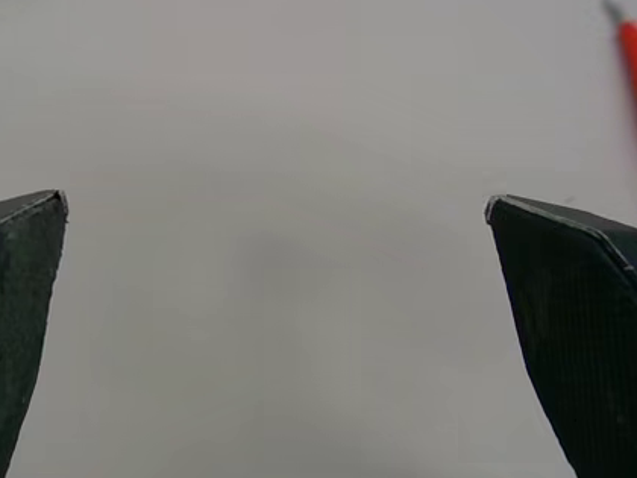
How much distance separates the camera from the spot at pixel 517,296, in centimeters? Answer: 9.3 cm
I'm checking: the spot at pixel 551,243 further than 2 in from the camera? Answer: yes
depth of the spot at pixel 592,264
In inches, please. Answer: 2.9 in
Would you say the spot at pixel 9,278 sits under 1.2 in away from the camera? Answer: no
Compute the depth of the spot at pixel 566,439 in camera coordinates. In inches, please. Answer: 3.1 in
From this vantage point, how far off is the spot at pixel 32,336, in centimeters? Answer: 7.8 cm
